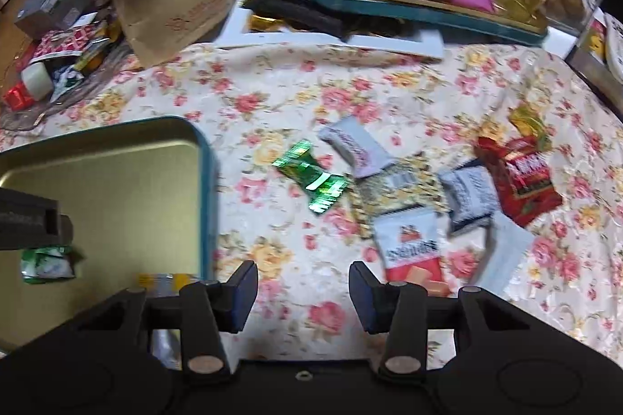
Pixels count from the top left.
Determine whether the white bar located at (355, 150) is narrower than 0.013 metres. Format: JSON
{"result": false}

the depth at the green candy located at (312, 177), in m? Format: JSON
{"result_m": 0.245}

I need the actual distance from the tray located at (118, 170) to the green candy located at (312, 177), not the on-screen one. Answer in m. Format: JSON
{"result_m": 0.175}

Kindly provide the distance between the red packet located at (524, 177) and the white bar located at (355, 150). Answer in m. Format: JSON
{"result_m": 0.135}

For the log: distance between the green packet located at (48, 263) and the red-and-white wafer packet located at (411, 251), in m? Format: JSON
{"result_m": 0.286}

